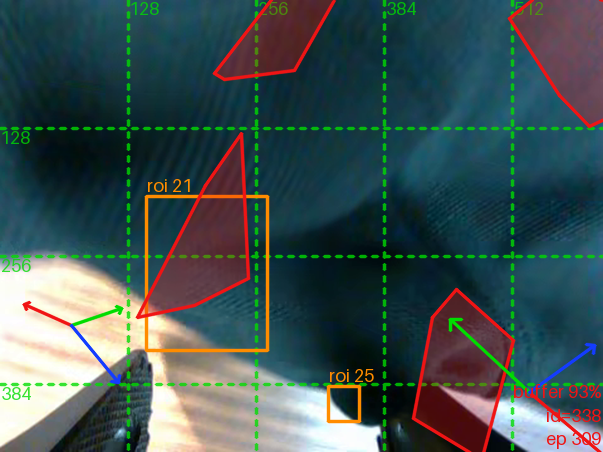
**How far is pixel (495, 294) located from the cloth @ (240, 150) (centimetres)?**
about 7.7 cm

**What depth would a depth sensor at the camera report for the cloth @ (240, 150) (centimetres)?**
about 8.6 cm

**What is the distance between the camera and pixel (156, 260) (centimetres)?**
about 9.5 cm

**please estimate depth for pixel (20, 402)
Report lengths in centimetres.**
about 10.5 cm

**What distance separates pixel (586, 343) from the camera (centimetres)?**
about 12.4 cm

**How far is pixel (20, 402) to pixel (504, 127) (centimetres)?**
about 14.4 cm

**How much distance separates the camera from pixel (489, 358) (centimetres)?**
about 11.7 cm

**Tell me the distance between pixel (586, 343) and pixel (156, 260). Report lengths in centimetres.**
about 12.3 cm

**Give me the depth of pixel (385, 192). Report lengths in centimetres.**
about 9.9 cm

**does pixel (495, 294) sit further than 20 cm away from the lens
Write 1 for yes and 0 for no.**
0

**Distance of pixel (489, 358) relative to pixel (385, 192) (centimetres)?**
about 5.8 cm

